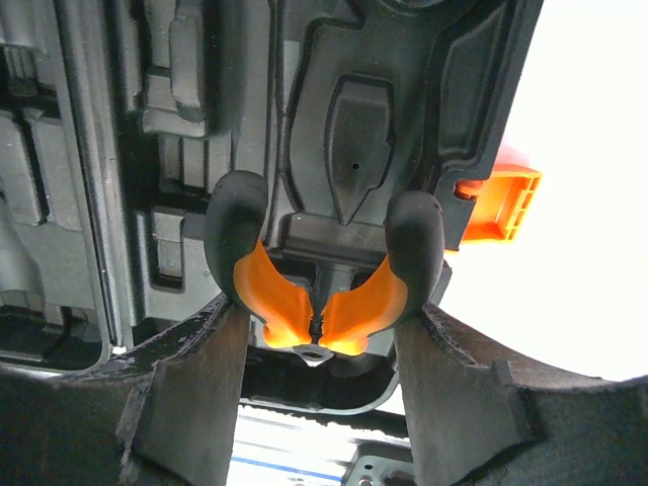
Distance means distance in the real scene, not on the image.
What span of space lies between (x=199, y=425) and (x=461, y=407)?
2.11 inches

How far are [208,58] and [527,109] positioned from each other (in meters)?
0.133

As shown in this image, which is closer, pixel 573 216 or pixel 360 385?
pixel 573 216

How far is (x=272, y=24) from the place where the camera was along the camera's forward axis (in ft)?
0.498

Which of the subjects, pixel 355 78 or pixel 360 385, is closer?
pixel 355 78

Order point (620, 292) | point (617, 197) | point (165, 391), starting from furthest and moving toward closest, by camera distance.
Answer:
point (620, 292), point (617, 197), point (165, 391)

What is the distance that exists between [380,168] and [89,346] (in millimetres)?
194

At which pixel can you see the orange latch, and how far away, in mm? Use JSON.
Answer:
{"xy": [503, 203], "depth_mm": 192}

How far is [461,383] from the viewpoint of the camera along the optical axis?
0.246 ft

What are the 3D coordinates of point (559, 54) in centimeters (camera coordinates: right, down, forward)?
(9.3, -7.6, 15.8)

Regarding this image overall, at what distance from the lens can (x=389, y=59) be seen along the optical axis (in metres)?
0.151

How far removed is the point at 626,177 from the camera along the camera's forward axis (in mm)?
181

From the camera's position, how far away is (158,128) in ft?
0.543

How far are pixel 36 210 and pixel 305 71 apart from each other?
0.135m

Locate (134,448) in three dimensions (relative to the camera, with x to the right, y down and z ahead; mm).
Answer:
(-29, 31, 59)

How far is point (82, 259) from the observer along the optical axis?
19.8 centimetres

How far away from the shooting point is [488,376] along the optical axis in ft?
0.212

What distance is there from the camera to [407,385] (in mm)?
120
